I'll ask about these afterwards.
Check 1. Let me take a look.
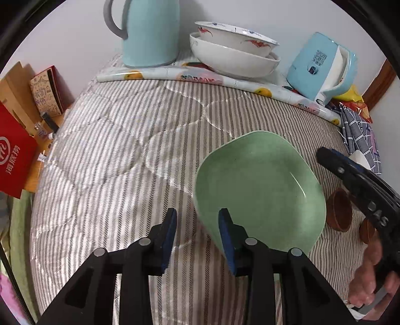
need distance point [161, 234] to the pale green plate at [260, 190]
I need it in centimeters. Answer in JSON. {"value_cm": 12.4}
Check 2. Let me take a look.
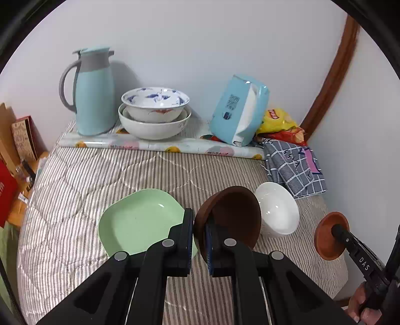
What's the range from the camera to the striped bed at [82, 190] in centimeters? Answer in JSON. {"value_cm": 25.5}
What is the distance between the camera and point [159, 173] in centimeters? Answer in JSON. {"value_cm": 33.1}
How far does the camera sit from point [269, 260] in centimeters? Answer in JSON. {"value_cm": 6.3}
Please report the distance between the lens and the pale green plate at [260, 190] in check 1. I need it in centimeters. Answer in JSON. {"value_cm": 16.5}
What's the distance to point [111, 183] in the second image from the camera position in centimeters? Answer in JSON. {"value_cm": 28.6}
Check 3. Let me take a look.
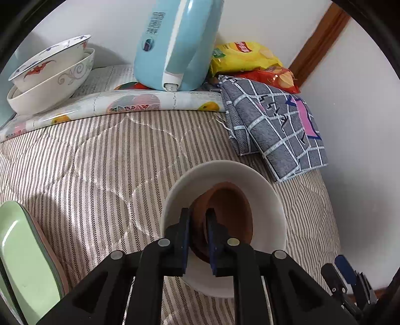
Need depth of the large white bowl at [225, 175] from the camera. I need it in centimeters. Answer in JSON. {"value_cm": 14.9}
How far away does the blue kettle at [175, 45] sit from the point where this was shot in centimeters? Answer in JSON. {"value_cm": 12.9}
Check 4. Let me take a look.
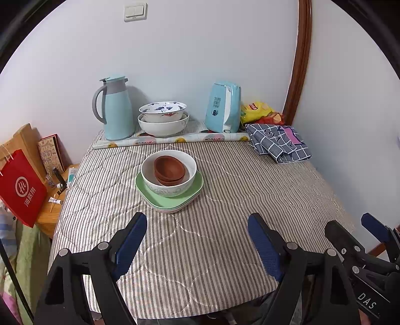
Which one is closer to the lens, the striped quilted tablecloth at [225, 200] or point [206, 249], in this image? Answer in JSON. {"value": "point [206, 249]"}
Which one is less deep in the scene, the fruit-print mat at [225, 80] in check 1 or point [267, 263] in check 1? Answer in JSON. {"value": "point [267, 263] in check 1"}
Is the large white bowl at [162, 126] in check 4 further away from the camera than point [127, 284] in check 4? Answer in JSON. {"value": true}
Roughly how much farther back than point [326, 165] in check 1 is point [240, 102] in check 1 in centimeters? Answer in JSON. {"value_cm": 12.5}
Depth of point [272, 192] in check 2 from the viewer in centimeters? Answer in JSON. {"value_cm": 31.7}
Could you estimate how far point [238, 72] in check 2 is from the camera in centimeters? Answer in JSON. {"value_cm": 41.7}
